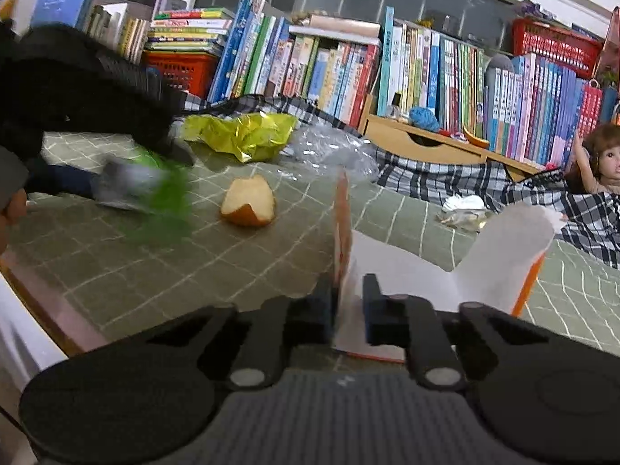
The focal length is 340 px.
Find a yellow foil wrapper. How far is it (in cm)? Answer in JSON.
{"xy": [243, 134], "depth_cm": 33.1}
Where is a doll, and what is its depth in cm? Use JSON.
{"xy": [616, 170], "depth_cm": 44.5}
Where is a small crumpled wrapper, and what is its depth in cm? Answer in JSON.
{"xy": [463, 213], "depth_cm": 35.4}
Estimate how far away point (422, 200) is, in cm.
42.4
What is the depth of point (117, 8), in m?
0.543
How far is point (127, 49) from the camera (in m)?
0.622
